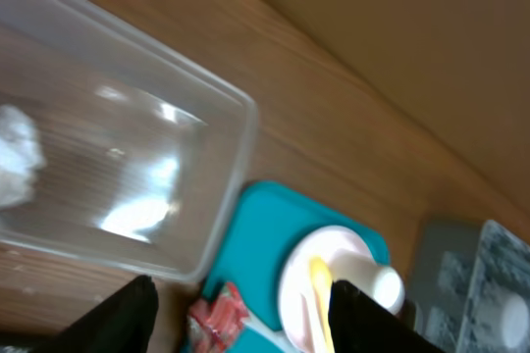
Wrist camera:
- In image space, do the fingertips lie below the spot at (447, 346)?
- no
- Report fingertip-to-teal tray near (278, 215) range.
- about 346 millimetres
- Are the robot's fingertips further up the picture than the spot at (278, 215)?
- no
